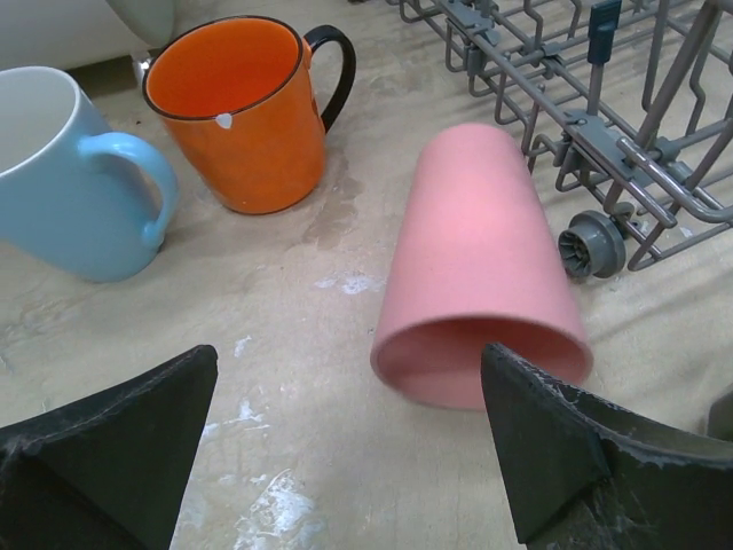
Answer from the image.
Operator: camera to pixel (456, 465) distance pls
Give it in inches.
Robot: Roughly 8.2 inches.
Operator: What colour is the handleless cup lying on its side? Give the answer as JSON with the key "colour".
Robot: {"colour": "pink"}
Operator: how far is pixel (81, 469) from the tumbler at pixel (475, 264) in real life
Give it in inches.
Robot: Roughly 5.3 inches.
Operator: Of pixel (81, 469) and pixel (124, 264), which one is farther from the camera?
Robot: Pixel (124, 264).
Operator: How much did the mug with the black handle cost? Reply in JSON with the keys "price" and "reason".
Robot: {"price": null, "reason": "The photo can't show what the mug cost."}
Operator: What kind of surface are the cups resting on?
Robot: A worn, stained beige surface
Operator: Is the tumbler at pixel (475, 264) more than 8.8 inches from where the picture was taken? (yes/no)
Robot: No.
